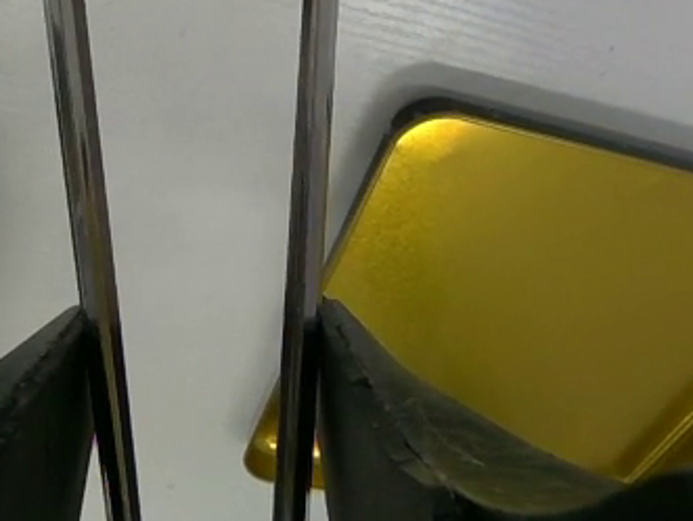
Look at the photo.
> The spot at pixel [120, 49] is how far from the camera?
About 21.5 cm.
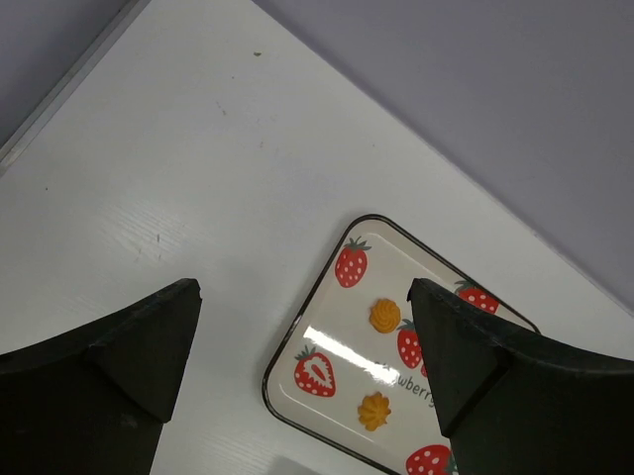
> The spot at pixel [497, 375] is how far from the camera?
About 8.0 cm.
